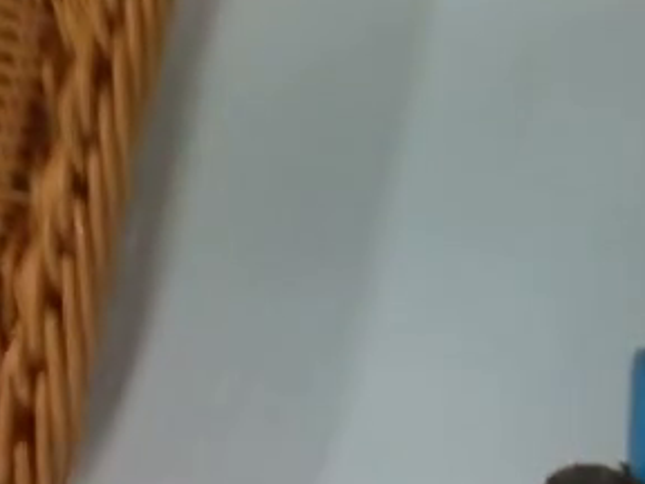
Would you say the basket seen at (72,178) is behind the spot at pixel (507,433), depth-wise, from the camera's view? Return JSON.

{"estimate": false}

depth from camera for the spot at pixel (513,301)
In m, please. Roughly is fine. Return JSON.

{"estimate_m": 0.32}

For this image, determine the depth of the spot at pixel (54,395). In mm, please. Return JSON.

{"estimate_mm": 262}

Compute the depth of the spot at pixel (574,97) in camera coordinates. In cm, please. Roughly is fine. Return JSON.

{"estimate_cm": 32}

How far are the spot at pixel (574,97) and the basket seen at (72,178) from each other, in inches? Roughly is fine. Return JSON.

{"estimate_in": 5}

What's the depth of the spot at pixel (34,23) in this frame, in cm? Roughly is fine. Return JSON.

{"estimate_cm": 32}

